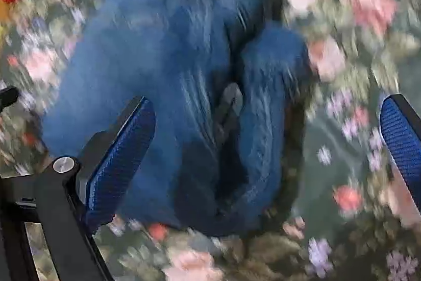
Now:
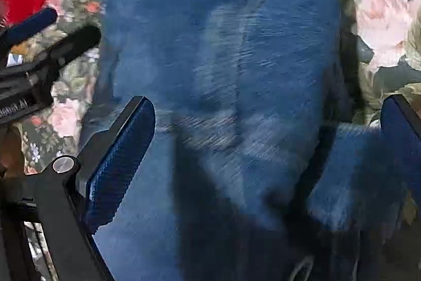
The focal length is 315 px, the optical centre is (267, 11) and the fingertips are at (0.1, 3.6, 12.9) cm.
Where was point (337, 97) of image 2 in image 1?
[266, 21]
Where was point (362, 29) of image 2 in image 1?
out of view
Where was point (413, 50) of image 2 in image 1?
[317, 8]
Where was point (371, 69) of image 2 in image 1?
[289, 15]
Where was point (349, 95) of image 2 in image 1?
[274, 24]
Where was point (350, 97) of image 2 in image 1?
[274, 24]
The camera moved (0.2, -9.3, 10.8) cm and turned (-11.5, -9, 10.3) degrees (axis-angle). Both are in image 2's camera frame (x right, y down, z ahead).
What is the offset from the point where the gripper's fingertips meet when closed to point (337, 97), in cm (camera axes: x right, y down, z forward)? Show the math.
In image 1: (266, 21)
Lens distortion: small
With the camera's turn undone = (266, 21) rotated by (11.5, 9, -10.3) degrees = (312, -47)
Parallax in y = -47 − 97 = -144 px
Pixels from centre = -47 − 11 = -58 px
Depth = (focal length × move down − pixels from centre × move ahead) ÷ parallax = (315 × (-9.3) − (-58) × 10.8) ÷ (-144) = (-2929.5 − (-626.4)) ÷ (-144) = -2303.1 ÷ (-144) = 16.0 cm
Right of the camera ≈ 3.7 cm
Down from the camera ≈ 4.6 cm
From the fingertips = (right, down, depth) − fingertips = (3.7, 4.6, 16.0) − (0.1, 3.6, 12.9) = (3.6, 1.0, 3.1) cm
Is that point where the fingertips would close? no
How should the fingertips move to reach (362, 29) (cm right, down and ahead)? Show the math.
In image 1: out of view, so can't triangulate
Estimated depth ≈ 17.8 cm
Right of the camera ≈ 5.6 cm
Down from the camera ≈ 1.1 cm
From the fingertips = (right, down, depth) − fingertips = (5.6, 1.1, 17.8) − (0.1, 3.6, 12.9) = (5.5, -2.5, 4.9) cm
Is that point where the fingertips would close? no
